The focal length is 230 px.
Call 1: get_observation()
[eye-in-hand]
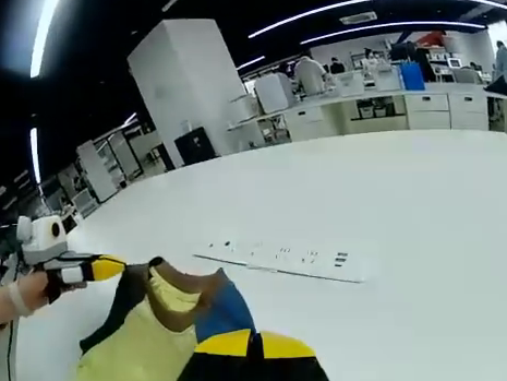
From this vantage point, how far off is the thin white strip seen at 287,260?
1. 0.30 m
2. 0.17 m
1. 0.30 m

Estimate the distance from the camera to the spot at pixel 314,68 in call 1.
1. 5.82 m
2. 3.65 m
2. 3.65 m

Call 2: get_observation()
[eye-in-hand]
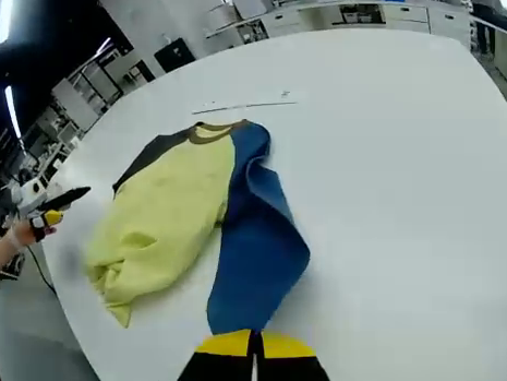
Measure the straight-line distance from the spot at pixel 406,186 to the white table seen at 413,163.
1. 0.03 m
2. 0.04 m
2. 0.04 m

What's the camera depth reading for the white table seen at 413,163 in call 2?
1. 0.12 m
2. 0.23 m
2. 0.23 m

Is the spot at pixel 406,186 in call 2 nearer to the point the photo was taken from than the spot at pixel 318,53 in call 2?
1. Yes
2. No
1. Yes

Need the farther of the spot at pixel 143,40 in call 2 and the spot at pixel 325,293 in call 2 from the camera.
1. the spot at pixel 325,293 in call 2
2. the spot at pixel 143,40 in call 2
2. the spot at pixel 143,40 in call 2

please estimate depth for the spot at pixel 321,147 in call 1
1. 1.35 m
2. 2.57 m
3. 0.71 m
3. 0.71 m

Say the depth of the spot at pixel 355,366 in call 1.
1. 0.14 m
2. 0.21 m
1. 0.14 m

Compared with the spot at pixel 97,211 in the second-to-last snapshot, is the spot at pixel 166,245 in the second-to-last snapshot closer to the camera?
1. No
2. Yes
2. Yes

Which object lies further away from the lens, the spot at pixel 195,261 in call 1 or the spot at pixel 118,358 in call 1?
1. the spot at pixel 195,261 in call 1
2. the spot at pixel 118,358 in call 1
1. the spot at pixel 195,261 in call 1

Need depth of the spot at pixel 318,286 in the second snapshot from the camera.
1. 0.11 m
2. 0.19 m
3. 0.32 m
2. 0.19 m

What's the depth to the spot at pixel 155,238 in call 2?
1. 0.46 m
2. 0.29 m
2. 0.29 m

